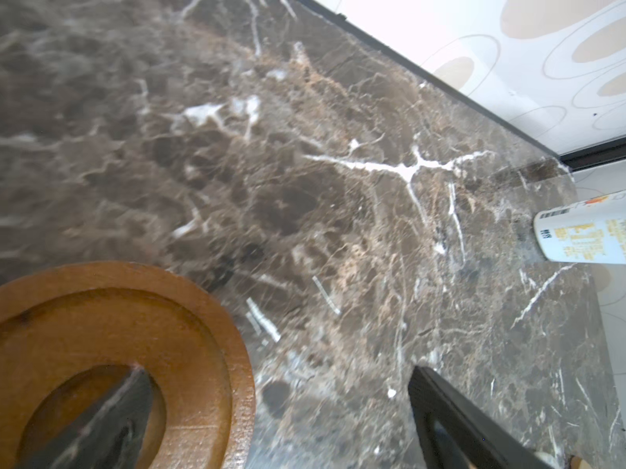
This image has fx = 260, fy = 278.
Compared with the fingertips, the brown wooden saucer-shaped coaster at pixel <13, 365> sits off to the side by 3.1 inches left.
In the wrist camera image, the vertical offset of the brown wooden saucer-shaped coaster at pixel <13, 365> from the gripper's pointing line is 0.8 inches up.
